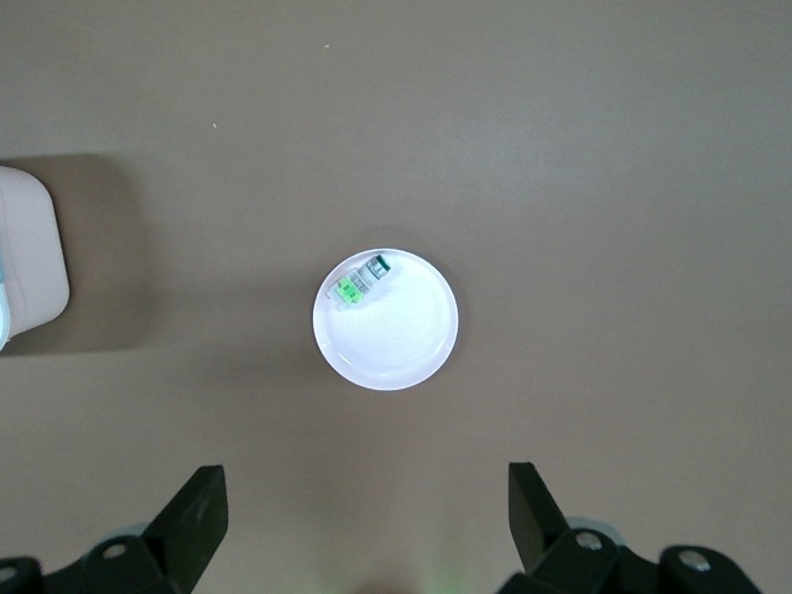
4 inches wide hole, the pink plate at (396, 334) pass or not Nope
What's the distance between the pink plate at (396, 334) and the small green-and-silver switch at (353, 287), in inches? Roughly 3.5 inches
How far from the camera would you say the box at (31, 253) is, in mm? Roughly 549 millimeters
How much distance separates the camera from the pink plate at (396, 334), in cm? Roughly 62.5 centimeters
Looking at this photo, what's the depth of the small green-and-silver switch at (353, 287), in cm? Roughly 59.0 centimeters
